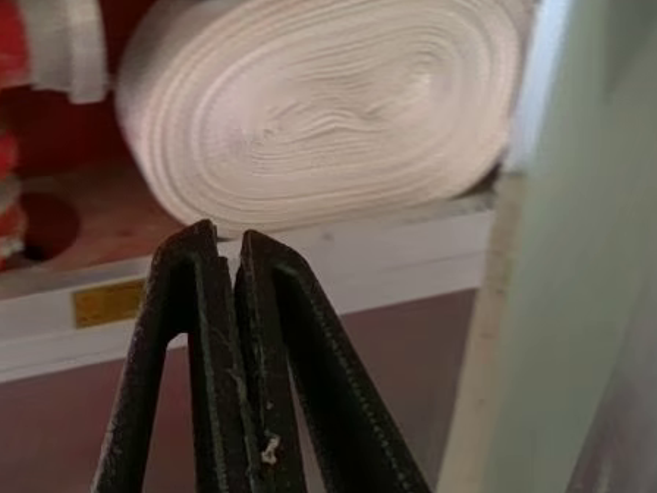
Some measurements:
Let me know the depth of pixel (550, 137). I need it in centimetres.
Around 67.2 centimetres
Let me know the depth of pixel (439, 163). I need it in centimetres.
Around 71.3 centimetres
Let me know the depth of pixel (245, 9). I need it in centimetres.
Around 60.2 centimetres
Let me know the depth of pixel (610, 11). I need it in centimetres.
Around 58.8 centimetres
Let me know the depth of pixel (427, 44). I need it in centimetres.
Around 65.8 centimetres
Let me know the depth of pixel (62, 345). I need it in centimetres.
Around 64.7 centimetres
